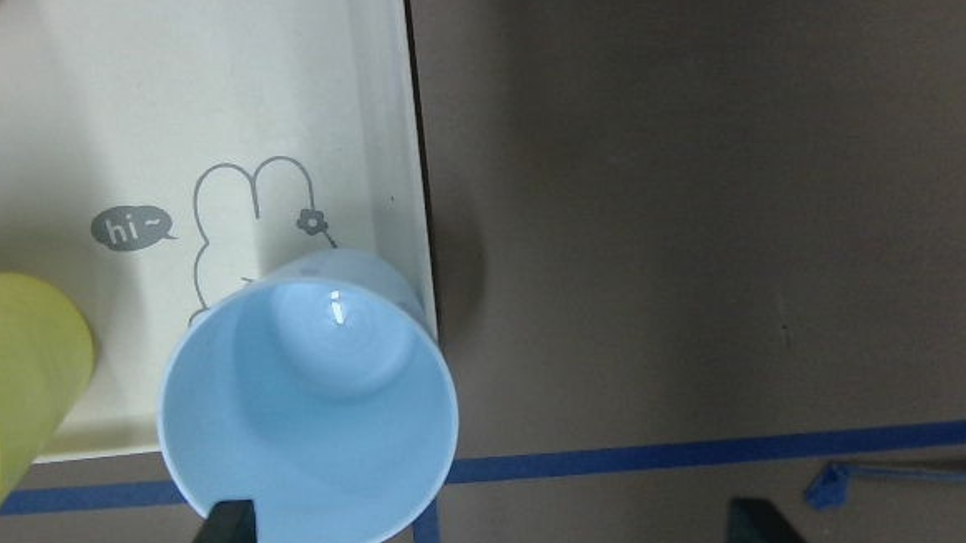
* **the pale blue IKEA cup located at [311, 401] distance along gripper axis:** 4.2 inches
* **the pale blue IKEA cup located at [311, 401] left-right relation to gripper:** left
